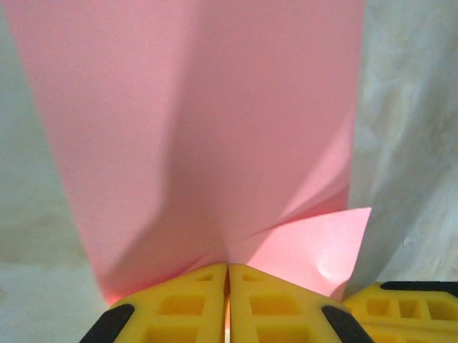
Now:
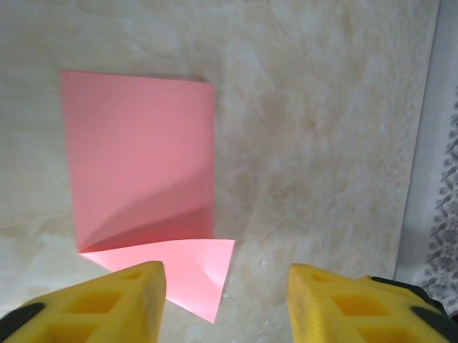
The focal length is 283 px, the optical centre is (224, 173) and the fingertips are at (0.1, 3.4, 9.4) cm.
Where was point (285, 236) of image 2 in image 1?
[437, 196]
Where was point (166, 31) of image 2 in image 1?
out of view
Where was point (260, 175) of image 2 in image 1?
[418, 93]
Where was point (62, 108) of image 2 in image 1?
out of view
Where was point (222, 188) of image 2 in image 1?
[363, 122]
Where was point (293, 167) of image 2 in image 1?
out of view
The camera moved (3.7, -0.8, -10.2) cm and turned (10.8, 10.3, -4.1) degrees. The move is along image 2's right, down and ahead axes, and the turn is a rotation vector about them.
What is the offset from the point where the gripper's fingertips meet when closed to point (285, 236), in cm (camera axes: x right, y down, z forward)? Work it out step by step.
In image 1: (437, 196)
Lens distortion: small
Without the rotation = (437, 196) rotated by (-10.8, -10.3, 4.1) degrees = (368, 258)
Parallax in x = 368 − 285 = 83 px
Pixels from centre = 368 − 224 = 144 px
Depth = (focal length × move right − pixels from centre × move ahead) / parallax = (283 × 3.7 − 144 × (-10.2)) / 83 = (1047.1 − (-1468.8)) / 83 = 2515.9 / 83 = 30.3 cm
Right of the camera = (x − centre x) × depth / focal length = (285 − 224) × 30.3 / 283 = 6.5 cm
Down from the camera = (y − centre y) × depth / focal length = (236 − 173) × 30.3 / 283 = 6.7 cm
Offset = (right, down, depth) − fingertips = (6.5, 6.7, 30.3) − (0.1, 3.4, 9.4) = (6.4, 3.3, 20.9) cm
Between the fingers? no
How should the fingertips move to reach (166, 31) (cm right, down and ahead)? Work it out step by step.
In image 1: out of view, so can't triangulate
Estimated depth ≈ 17.7 cm
Right of the camera ≈ -3.7 cm
Down from the camera ≈ -9.1 cm
Offset = (right, down, depth) − fingertips = (-3.7, -9.1, 17.7) − (0.1, 3.4, 9.4) = (-3.8, -12.5, 8.3) cm
Between the fingers? no
